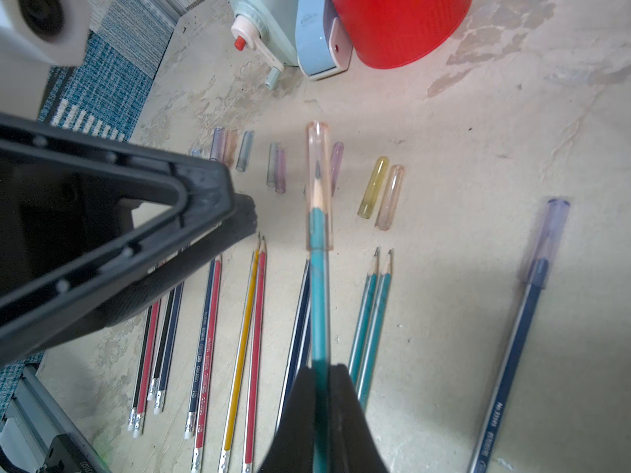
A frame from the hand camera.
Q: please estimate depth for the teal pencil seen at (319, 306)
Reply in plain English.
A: Looks like 4.3 inches.
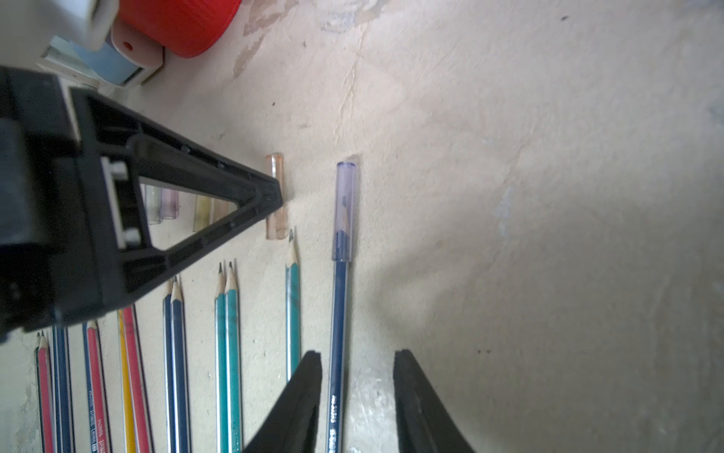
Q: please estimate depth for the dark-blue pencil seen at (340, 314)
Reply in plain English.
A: Looks like 5.1 inches.
